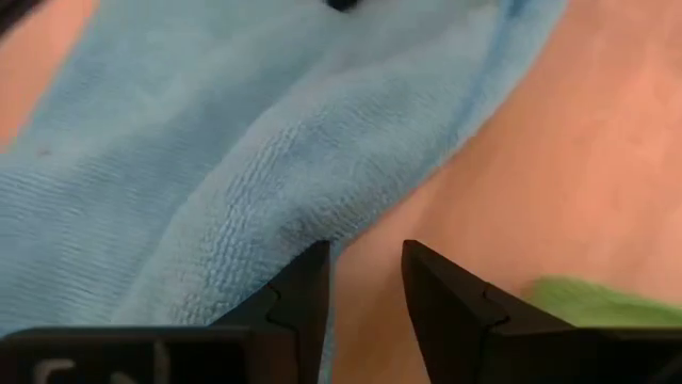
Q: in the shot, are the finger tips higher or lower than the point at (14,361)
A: higher
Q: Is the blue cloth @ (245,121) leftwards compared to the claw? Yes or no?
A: yes
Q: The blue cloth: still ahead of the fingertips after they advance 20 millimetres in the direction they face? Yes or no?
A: yes
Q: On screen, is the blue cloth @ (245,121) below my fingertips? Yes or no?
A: no
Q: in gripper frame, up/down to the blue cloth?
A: up: 35 millimetres
